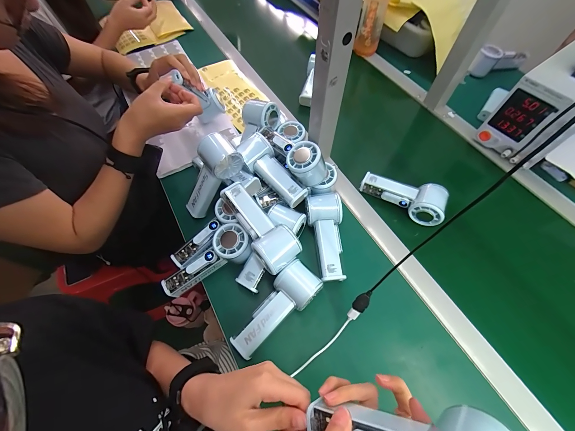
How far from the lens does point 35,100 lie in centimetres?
39.3

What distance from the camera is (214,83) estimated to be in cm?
70.9

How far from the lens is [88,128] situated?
0.48 metres

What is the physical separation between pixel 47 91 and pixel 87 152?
10.1 cm

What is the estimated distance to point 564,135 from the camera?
0.46 meters

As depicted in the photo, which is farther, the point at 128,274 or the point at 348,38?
the point at 128,274

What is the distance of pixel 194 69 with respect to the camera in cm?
48.2

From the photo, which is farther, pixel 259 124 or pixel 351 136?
pixel 351 136

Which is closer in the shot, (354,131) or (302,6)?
(354,131)

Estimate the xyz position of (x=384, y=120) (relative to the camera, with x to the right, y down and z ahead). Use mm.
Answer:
(371, -363, 970)

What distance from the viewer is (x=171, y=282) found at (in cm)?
39.9

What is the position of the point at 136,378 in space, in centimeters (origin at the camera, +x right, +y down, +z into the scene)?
(-16.3, 17.6, 27.2)

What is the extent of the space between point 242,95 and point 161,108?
0.29 m

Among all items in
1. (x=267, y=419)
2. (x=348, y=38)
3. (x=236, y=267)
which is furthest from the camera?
(x=236, y=267)

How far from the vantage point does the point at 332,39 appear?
0.33m

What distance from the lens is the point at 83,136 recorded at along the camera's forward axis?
45.5 centimetres

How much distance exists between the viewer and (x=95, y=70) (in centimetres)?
59.4

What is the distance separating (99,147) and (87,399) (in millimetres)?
422

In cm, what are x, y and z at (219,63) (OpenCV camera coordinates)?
(-19.9, -44.2, 73.4)

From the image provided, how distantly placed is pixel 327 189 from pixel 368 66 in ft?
1.94

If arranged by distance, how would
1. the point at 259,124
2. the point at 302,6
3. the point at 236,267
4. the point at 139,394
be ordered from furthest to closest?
1. the point at 302,6
2. the point at 259,124
3. the point at 236,267
4. the point at 139,394

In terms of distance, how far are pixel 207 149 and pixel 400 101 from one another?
2.496 feet

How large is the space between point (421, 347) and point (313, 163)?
0.32m
